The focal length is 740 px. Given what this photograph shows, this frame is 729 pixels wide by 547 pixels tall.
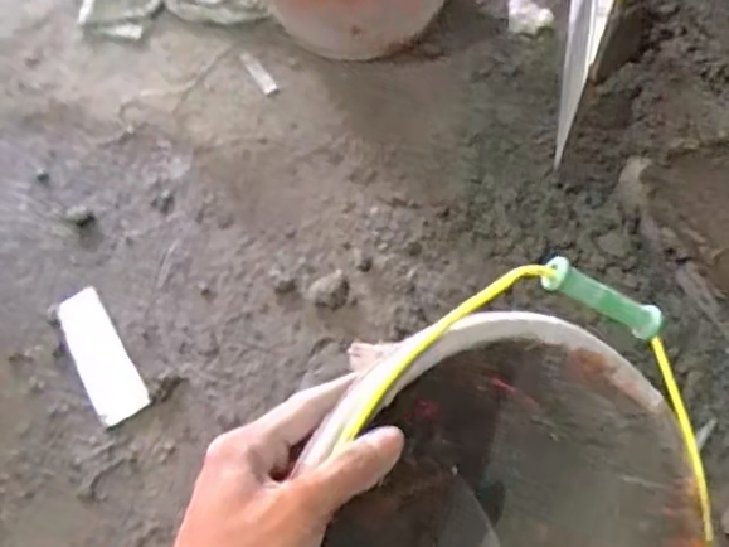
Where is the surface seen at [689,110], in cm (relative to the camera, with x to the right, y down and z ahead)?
(23.5, -11.8, 52.2)

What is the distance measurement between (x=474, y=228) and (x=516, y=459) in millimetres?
246

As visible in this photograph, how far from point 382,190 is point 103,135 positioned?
0.927ft

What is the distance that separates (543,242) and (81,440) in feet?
1.417

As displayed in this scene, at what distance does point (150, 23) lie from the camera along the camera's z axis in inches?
31.40

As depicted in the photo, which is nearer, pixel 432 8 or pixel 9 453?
pixel 9 453

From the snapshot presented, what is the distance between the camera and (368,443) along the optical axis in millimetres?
316

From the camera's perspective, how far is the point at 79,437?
2.022 feet

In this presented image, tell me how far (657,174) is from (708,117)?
0.270 feet

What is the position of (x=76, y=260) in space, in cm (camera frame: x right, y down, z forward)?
(-26.7, -1.2, 69.5)

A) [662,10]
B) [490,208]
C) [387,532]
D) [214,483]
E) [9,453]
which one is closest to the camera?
[214,483]

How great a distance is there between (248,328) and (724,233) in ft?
1.316

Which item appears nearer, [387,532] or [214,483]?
[214,483]

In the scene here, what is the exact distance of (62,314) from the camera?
65.2 centimetres

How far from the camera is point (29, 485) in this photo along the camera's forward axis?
1.971 ft

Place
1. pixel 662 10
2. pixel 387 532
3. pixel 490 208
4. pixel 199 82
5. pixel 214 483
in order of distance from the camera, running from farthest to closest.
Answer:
1. pixel 199 82
2. pixel 490 208
3. pixel 387 532
4. pixel 662 10
5. pixel 214 483

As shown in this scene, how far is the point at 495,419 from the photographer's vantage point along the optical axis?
511 mm

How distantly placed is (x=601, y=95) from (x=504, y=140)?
0.156 m

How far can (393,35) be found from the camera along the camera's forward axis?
734 mm

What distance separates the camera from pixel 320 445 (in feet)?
1.067

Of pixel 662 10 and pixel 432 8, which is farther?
pixel 432 8

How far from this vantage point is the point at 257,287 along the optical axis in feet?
2.199

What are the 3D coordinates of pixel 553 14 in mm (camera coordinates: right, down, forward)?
(201, -276, 776)
